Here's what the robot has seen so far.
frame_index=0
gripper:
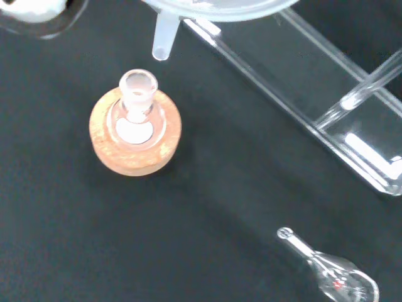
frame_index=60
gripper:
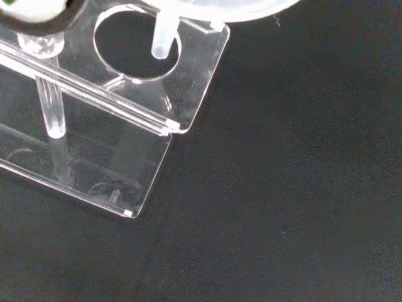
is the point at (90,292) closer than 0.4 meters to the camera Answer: yes
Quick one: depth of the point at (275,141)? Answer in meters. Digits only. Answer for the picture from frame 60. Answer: 0.430
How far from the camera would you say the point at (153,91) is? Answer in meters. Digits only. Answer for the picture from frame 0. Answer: 0.291
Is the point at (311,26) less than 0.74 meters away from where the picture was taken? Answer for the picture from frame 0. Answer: yes
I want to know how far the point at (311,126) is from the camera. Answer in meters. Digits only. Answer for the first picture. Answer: 0.407
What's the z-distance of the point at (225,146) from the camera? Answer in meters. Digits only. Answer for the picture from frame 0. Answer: 0.382
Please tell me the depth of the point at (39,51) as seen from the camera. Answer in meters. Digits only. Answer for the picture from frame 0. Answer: 0.373
